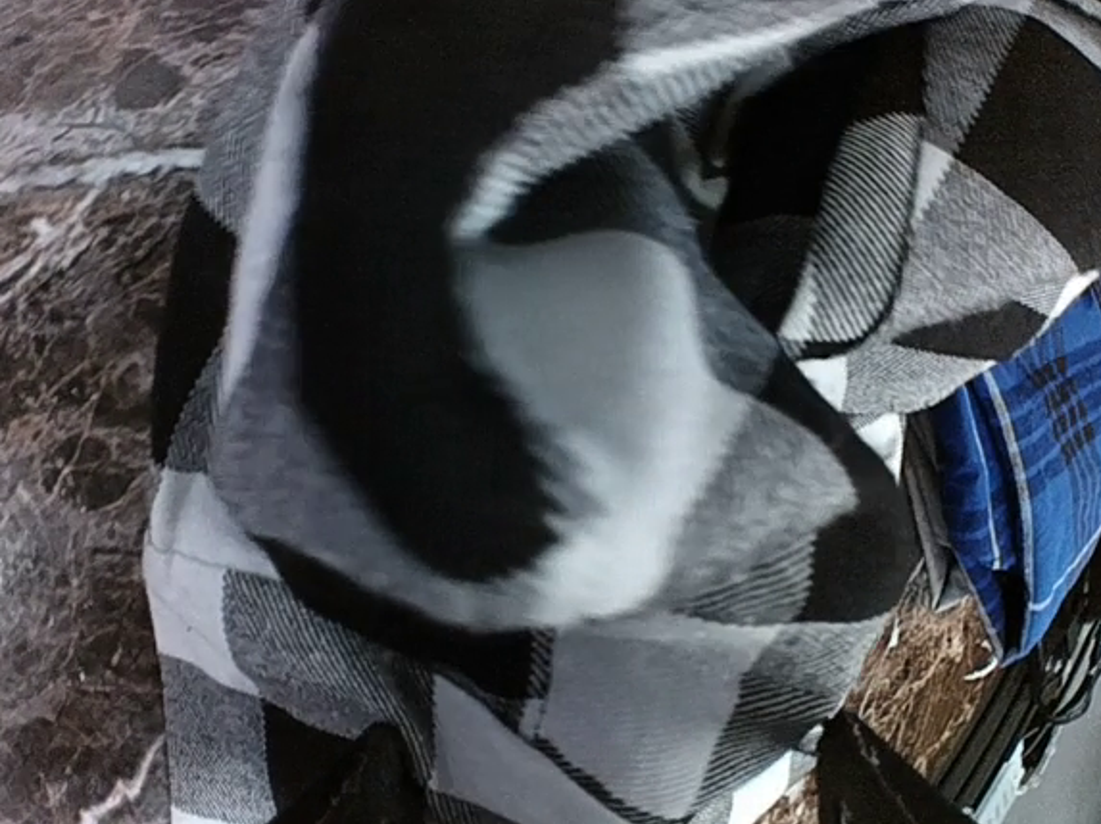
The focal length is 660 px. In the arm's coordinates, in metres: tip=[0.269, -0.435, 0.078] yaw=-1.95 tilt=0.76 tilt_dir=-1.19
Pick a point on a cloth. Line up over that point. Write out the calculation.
Cloth: at (1040, 436)
Going straight down, the gripper lands at: (464, 660)
Offset right in the picture ~ 0.183 m
Offset up in the picture ~ 0.048 m
Picture right, in the arm's axes = (cos(yaw), sin(yaw)) = (cos(-1.95), sin(-1.95)) = (-0.370, -0.929)
Picture up, in the arm's axes = (-sin(yaw), cos(yaw)) = (0.929, -0.370)
Move = offset right * picture right + offset up * picture up = 0.183 * (-0.370, -0.929) + 0.048 * (0.929, -0.370) = (-0.023, -0.188) m
New position = tip + move = (0.269, -0.435) + (-0.023, -0.188) = (0.246, -0.623) m
Distance to move = sqrt((-0.023)**2 + (-0.188)**2) = 0.189 m
Lined up before moving (within 0.02 m)? 0.189 >= 0.02, so no
